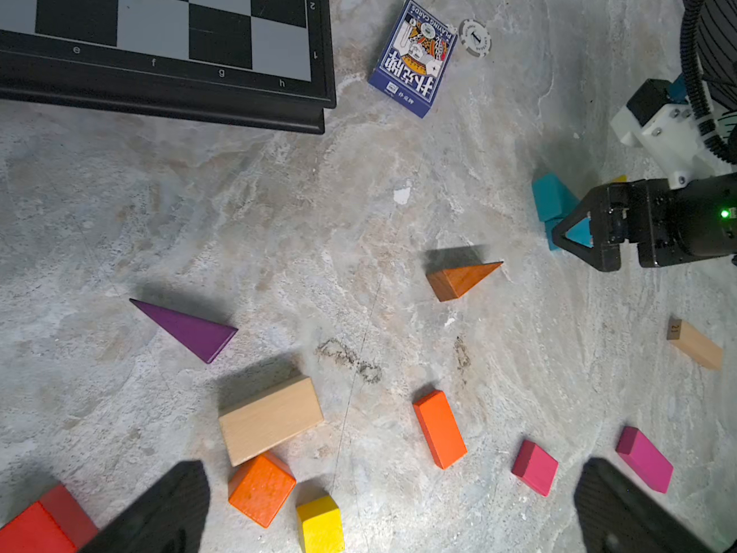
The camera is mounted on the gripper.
[INFO] tool-frame planar end effector move to the orange cube at (x=262, y=483): left by 0.076 m / down by 0.127 m
[INFO] gripper lateral delta to the chessboard at (x=167, y=14): left by 0.143 m
[INFO] alignment offset from the gripper axis to the yellow block at (x=318, y=514): left by 0.045 m / down by 0.158 m
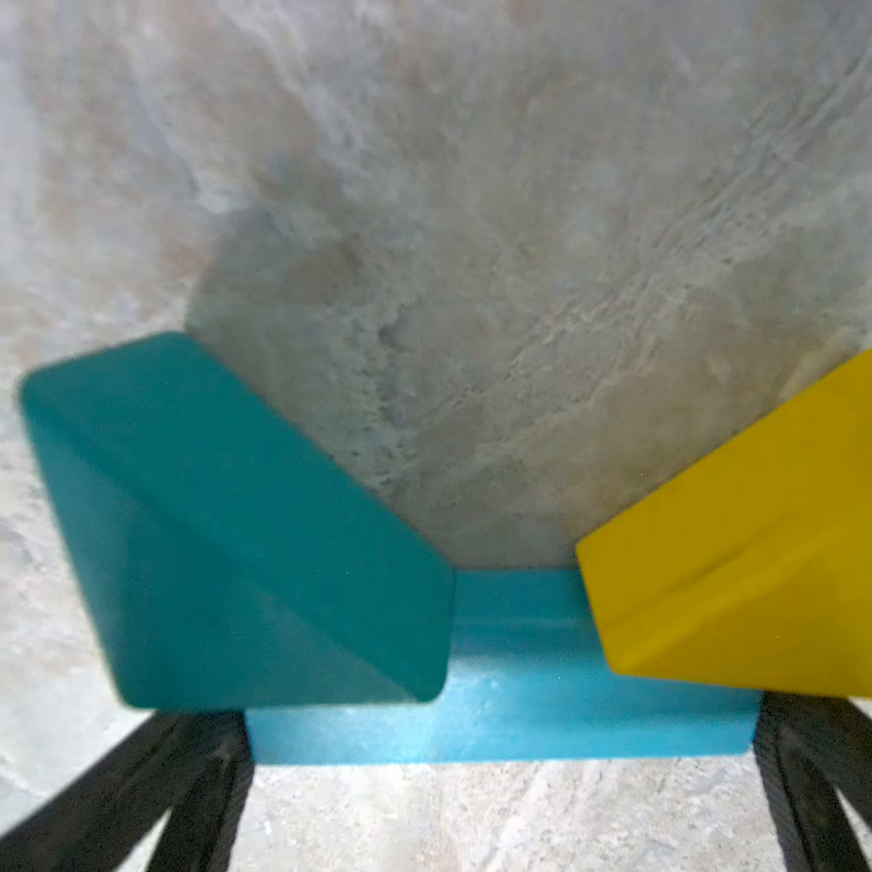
[INFO] tool-frame planar end effector move to the teal cuboid at (x=265, y=591): left by 0.029 m / up by 0.044 m
[INFO] gripper lateral delta to the blue block at (x=532, y=700): right by 0.005 m
